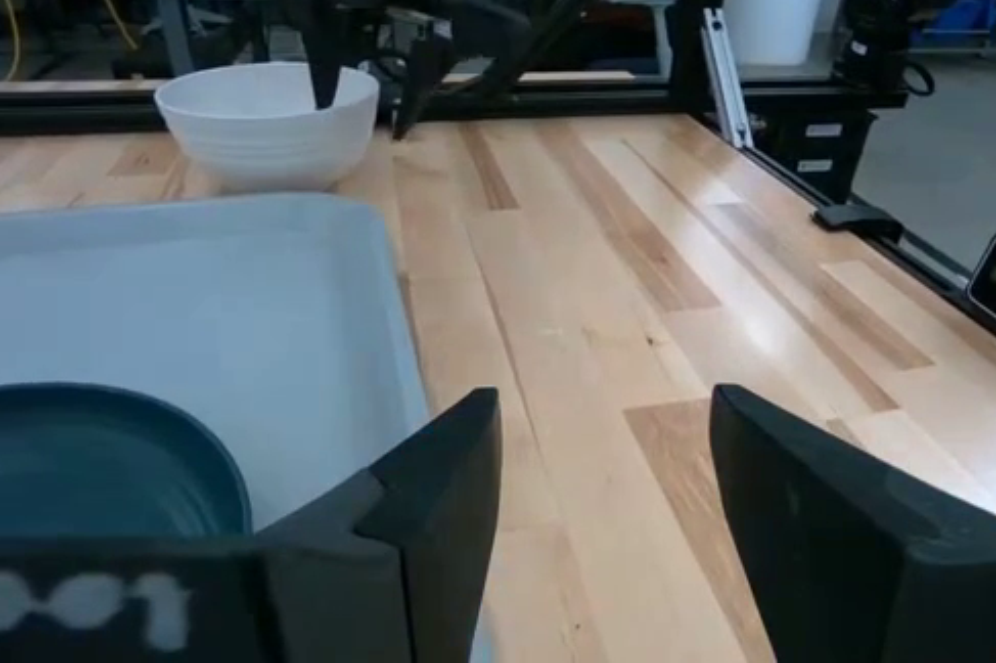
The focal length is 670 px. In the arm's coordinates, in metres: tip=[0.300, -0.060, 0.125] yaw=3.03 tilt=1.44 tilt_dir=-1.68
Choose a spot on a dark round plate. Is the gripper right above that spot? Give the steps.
Dark round plate: at (27, 459)
Going straight down, the gripper lands: below the picture
Offset right in the picture: about -0.200 m
Offset up in the picture: about 0.096 m
Picture right, in the arm's axes = (cos(yaw), sin(yaw)) = (cos(3.03), sin(3.03)) = (-0.994, 0.111)
Picture up, in the arm's axes = (-sin(yaw), cos(yaw)) = (-0.111, -0.994)
Move = offset right * picture right + offset up * picture up = -0.200 * (-0.994, 0.111) + 0.096 * (-0.111, -0.994) = (0.188, -0.118) m
Goal = tip + move = (0.300, -0.060) + (0.188, -0.118) = (0.488, -0.178) m
Length of the move = sqrt(0.188^2 + (-0.118)^2) = 0.222 m
Lined up (within 0.02 m)? 0.222 >= 0.02, so no
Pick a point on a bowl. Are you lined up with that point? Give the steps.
Bowl: at (250, 127)
Going straight down, the gripper lands: below the picture
Offset right in the picture: about -0.209 m
Offset up in the picture: about 0.346 m
Picture right, in the arm's axes = (cos(yaw), sin(yaw)) = (cos(3.03), sin(3.03)) = (-0.994, 0.111)
Picture up, in the arm's axes = (-sin(yaw), cos(yaw)) = (-0.111, -0.994)
Move = offset right * picture right + offset up * picture up = -0.209 * (-0.994, 0.111) + 0.346 * (-0.111, -0.994) = (0.169, -0.367) m
Goal = tip + move = (0.300, -0.060) + (0.169, -0.367) = (0.469, -0.427) m
Length of the move = sqrt(0.169^2 + (-0.367)^2) = 0.404 m
Lined up (within 0.02 m)? 0.404 >= 0.02, so no
